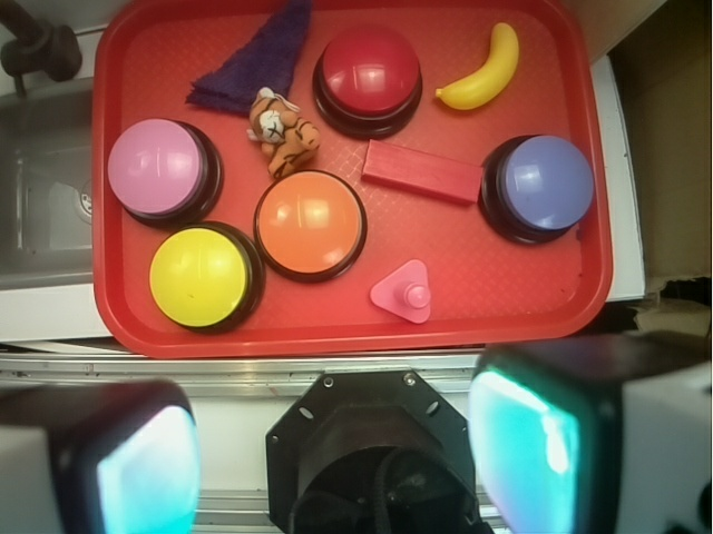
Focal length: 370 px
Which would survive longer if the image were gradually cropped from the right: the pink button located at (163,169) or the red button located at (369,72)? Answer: the pink button
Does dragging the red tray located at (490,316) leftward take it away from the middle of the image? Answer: no
